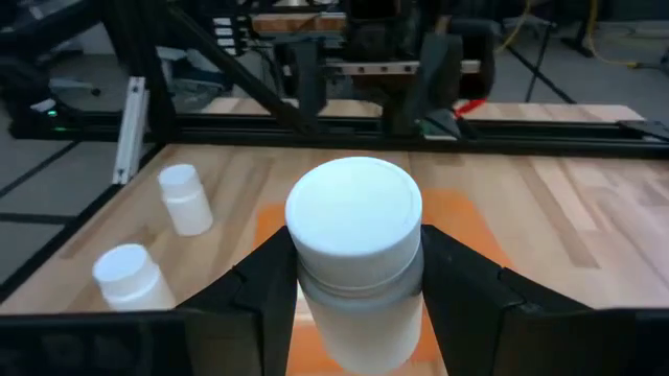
Report the longest visible dimension of the bottle seen at (x=184, y=196). Measure in inches. Round it.
Answer:
3
What's the depth to the white cap seen at (x=353, y=207), in inches? Round it.
Answer:
4
Could you work out the distance between the white cap seen at (x=353, y=207) and the bottle seen at (x=184, y=196), in inches? Round it.
Answer:
11
